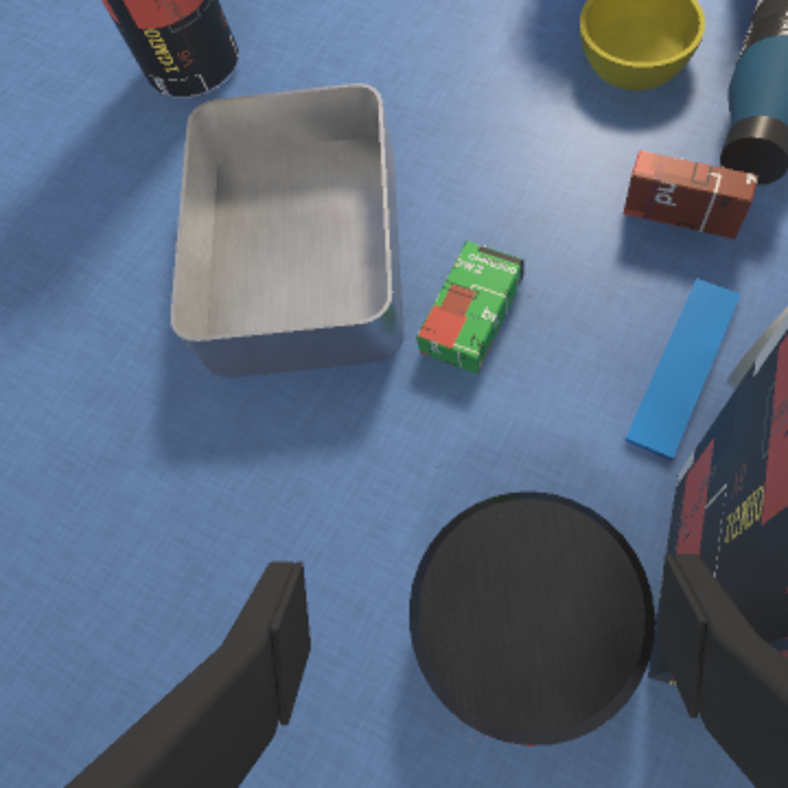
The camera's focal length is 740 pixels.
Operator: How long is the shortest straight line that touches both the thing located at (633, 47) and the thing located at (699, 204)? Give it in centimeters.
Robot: 5.7
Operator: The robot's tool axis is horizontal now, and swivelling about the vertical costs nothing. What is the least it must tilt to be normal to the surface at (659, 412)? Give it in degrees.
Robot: 90
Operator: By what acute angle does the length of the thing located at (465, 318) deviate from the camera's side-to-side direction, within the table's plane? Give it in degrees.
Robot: 64
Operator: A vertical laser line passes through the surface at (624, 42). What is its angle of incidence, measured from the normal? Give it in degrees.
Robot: 0
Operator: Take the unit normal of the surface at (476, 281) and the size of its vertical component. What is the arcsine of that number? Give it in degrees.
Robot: 90
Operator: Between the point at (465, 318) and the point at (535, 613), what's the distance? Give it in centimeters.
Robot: 13.0
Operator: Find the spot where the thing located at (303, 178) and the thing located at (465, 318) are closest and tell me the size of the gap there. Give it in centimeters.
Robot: 1.0
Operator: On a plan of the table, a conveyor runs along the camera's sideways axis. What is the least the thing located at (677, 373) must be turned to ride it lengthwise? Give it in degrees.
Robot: 61
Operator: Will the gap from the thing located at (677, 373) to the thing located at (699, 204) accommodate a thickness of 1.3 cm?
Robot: yes
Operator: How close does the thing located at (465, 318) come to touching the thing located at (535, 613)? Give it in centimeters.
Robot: 6.4
